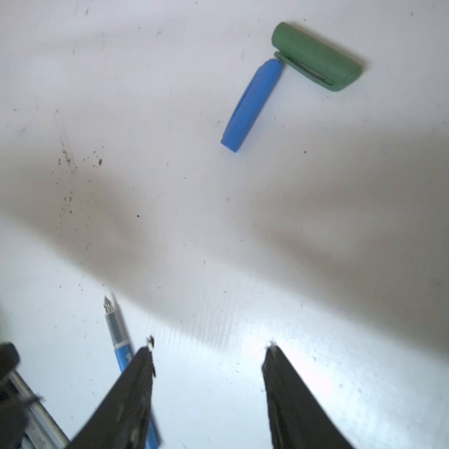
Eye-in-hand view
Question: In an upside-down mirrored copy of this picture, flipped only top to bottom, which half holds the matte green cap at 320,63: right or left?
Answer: Right.

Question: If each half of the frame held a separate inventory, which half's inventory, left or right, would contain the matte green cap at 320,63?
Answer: Right.

